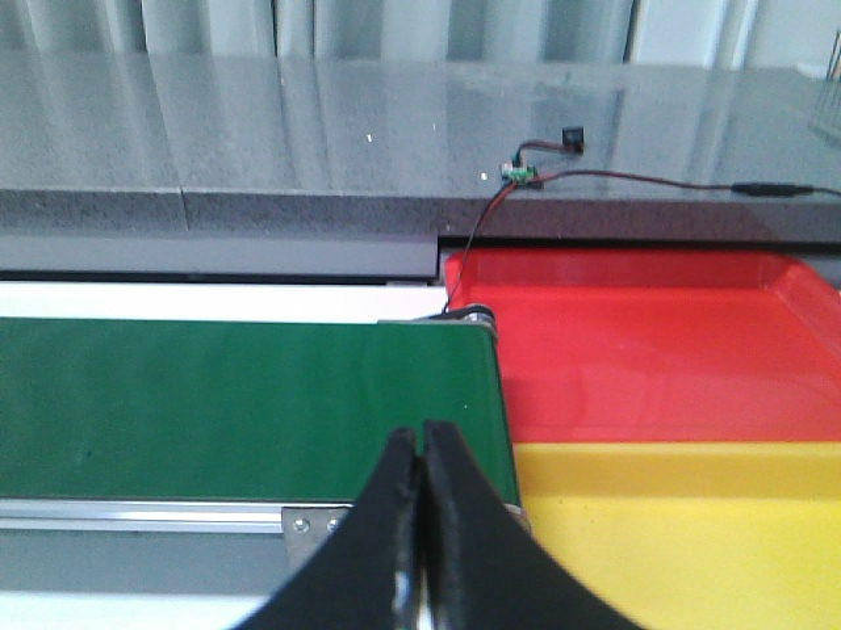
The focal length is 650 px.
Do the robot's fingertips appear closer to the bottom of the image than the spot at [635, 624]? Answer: No.
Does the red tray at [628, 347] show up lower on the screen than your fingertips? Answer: No.
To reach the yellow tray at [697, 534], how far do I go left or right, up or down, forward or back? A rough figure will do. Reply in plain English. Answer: 15 cm to the right, 18 cm down and 20 cm forward in the hand's frame.
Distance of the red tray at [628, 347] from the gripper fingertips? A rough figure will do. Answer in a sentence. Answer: I estimate 44 cm.
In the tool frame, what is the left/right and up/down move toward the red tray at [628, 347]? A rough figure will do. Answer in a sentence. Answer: The sideways and vertical offset from the gripper's axis to the red tray at [628, 347] is 17 cm to the right and 15 cm down.
